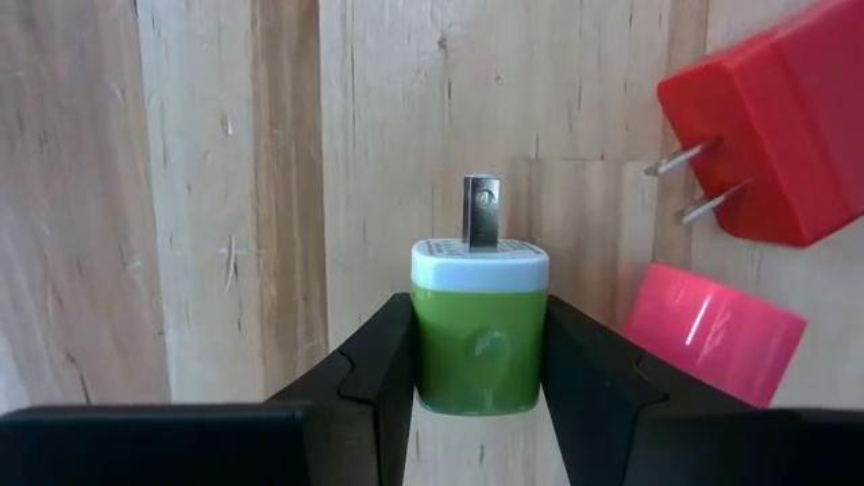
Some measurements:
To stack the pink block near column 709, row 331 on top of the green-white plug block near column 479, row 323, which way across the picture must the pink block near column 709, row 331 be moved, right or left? left
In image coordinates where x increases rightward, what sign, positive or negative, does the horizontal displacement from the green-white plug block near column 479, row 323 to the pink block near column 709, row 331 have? positive
